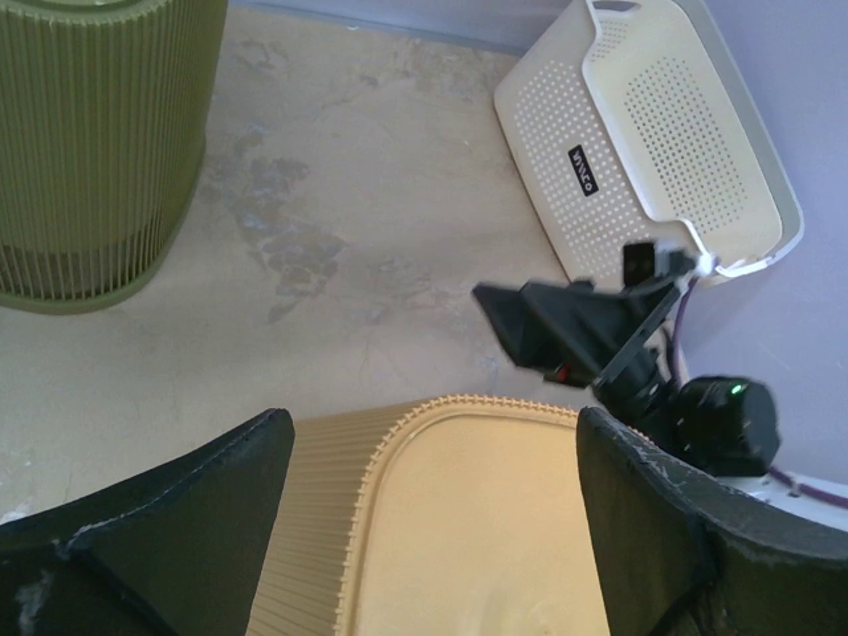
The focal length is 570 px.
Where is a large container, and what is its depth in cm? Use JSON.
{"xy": [53, 89], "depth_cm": 23.3}
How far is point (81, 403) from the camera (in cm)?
42.7
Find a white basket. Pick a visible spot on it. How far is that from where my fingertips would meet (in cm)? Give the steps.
Where the fingertips would meet: pixel (436, 416), depth ≈ 14.8 cm
White basket: pixel (631, 122), depth ≈ 86.5 cm
Forward = object depth - fingertip depth = 86.5 - 14.8 = 71.7 cm
Right of the fingertips ≈ 26.1 cm
Down from the fingertips ≈ -33.0 cm
Total distance = sqrt(forward^2 + right^2 + down^2) = sqrt(71.7^2 + 26.1^2 + (-33.0)^2) = 83.1 cm
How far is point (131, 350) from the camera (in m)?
0.46
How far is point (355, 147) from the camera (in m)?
0.62
